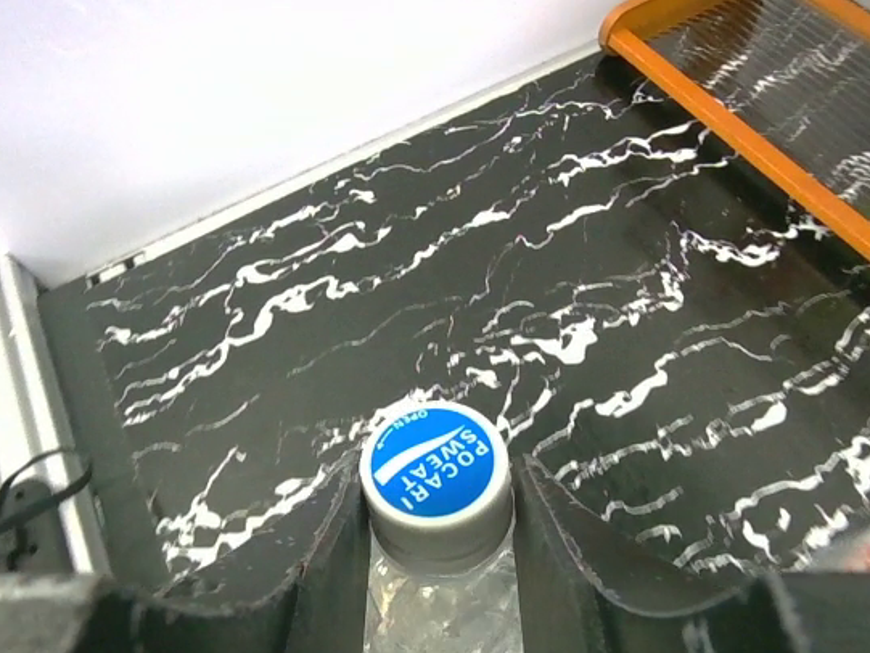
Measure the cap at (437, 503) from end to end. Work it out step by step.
Actual size ~ 3.4 cm
Opposite edges: (428, 402), (444, 573)
Size in pixels = sqrt((444 - 428)**2 + (573 - 402)**2) = 172 px
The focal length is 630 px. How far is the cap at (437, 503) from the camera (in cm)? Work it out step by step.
Distance from the camera = focal length * actual size / size in pixels = 630 * 3.4 / 172 = 12.5 cm
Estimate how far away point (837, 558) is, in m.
0.296
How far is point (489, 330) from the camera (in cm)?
43.2
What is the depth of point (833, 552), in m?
0.309
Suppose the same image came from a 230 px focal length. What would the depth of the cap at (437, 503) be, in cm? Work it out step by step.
Distance from the camera = focal length * actual size / size in pixels = 230 * 3.4 / 172 = 4.5 cm
